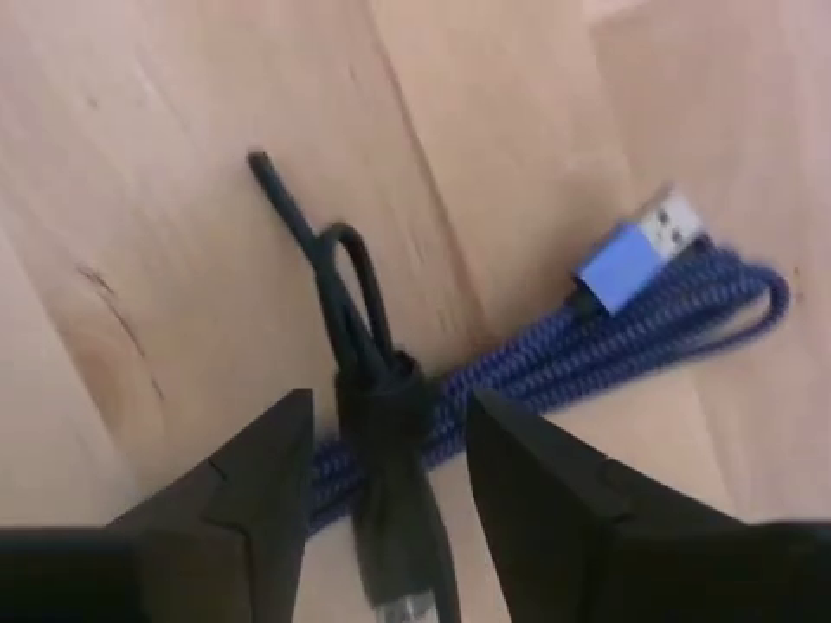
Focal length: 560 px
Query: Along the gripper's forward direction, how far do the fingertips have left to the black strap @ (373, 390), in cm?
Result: 0.8 cm
